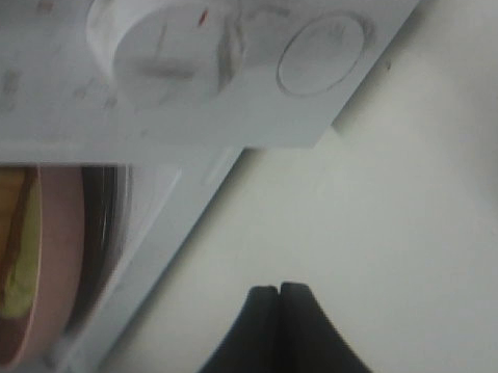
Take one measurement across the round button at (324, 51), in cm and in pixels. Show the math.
Actual size ≈ 3.3 cm
Opposite edges: (285, 91), (356, 20)
Apparent size = √((356 - 285)² + (91 - 20)²) = 100 px
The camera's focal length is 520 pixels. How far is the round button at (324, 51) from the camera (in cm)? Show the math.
Distance = focal length · actual size / apparent size = 520 · 3.3 / 100 = 17.2 cm
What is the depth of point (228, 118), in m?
0.182
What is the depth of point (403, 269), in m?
0.213
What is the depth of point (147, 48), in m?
0.122
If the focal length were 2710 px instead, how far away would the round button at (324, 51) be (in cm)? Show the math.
Distance = focal length · actual size / apparent size = 2710 · 3.3 / 100 = 89.4 cm
